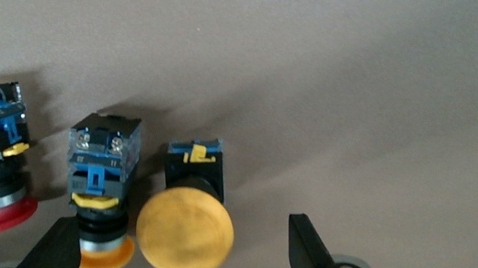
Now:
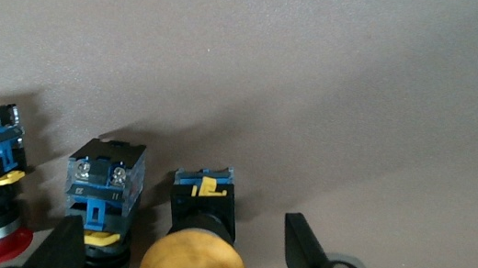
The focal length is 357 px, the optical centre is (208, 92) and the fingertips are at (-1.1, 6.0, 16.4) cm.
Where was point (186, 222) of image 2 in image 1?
[178, 183]
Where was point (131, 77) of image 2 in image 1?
[127, 55]
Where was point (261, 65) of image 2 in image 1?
[247, 43]
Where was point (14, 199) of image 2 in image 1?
[19, 170]
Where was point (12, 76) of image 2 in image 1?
[14, 56]
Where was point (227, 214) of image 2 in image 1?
[216, 178]
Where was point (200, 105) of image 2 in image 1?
[191, 81]
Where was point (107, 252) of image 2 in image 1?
[107, 215]
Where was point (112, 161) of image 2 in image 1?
[110, 132]
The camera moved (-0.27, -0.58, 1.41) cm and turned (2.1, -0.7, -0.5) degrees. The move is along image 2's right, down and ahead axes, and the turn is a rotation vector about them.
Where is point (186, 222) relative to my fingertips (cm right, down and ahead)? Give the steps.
Match in image 1: (178, 183)
Lens distortion: small
Without the rotation = (178, 183) rotated by (-2.1, 0.7, 0.5) degrees = (181, 197)
Shift in y = 197 - 222 = -25 px
Pixels from centre = 197 - 92 = 105 px
Depth = (focal length * move down - pixels from centre * move ahead) / shift = (357 * (-0.58) - 105 * 1.41) / (-25) = (-207.06 - 148.05) / (-25) = -355.11 / (-25) = 14.2 cm
Right of the camera = (x - centre x) * depth / focal length = (186 - 208) * 14.2 / 357 = -0.9 cm
Down from the camera = (y - centre y) * depth / focal length = (222 - 92) * 14.2 / 357 = 5.2 cm
From the fingertips = (right, down, depth) - fingertips = (-0.9, 5.2, 14.2) - (-1.1, 6.0, 16.4) = (0.2, -0.8, -2.2) cm
If I closed now, would that point be between the fingertips? yes
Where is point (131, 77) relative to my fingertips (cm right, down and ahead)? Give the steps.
Match in image 1: (127, 55)
Lens distortion: small
Without the rotation = (127, 55) rotated by (-2.1, 0.7, 0.5) degrees = (132, 68)
Shift in y = 68 - 77 = -9 px, too small to triangulate
Depth: about 18.6 cm
Right of the camera = (x - centre x) * depth / focal length = (131 - 208) * 18.6 / 357 = -4.0 cm
Down from the camera = (y - centre y) * depth / focal length = (77 - 92) * 18.6 / 357 = -0.8 cm
From the fingertips = (right, down, depth) - fingertips = (-4.0, -0.8, 18.6) - (-1.1, 6.0, 16.4) = (-2.9, -6.8, 2.2) cm
If I closed now, would that point be between the fingertips? no
